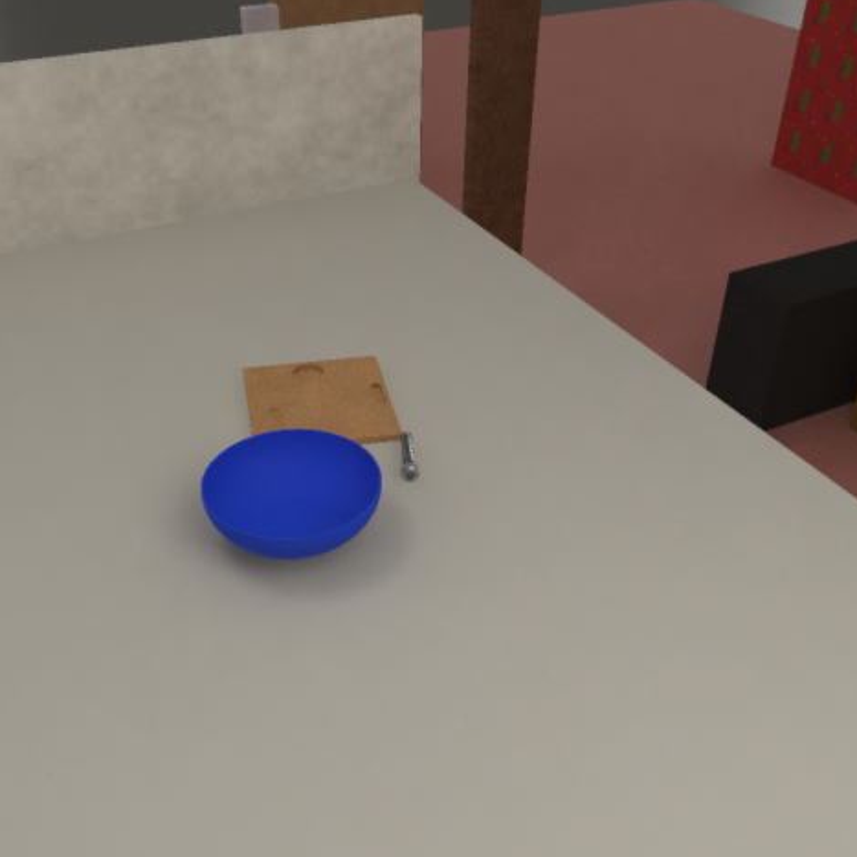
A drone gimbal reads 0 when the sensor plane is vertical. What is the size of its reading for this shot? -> 35 degrees.
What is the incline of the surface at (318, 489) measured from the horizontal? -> 34 degrees.
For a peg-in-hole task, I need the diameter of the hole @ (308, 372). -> 0.037 m.
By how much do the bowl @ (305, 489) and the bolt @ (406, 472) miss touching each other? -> 0.055 m.
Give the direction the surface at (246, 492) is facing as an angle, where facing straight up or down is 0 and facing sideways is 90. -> 40 degrees.
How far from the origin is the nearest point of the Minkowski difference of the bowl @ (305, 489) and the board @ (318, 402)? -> 0.057 m.
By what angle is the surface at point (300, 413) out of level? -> 0 degrees.
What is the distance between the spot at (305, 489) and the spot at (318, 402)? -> 0.160 m.
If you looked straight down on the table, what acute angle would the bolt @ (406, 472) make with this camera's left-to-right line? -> 86 degrees.
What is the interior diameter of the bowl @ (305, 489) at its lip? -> 0.164 m.
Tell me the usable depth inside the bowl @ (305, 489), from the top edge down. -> 0.055 m.
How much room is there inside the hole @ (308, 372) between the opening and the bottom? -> 0.008 m.
